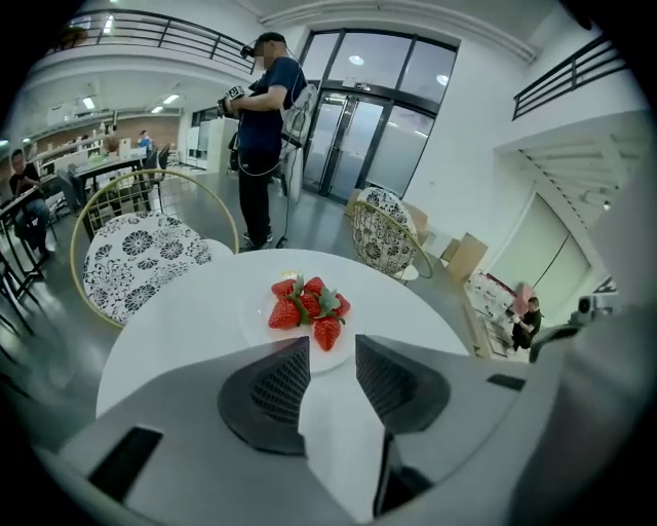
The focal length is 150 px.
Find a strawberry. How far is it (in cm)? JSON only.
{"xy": [326, 328], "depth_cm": 15.3}
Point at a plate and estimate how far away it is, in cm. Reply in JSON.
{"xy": [257, 307], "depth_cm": 17.2}
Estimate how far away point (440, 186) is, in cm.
232.4
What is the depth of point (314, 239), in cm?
197.2
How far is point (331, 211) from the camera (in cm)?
299.1
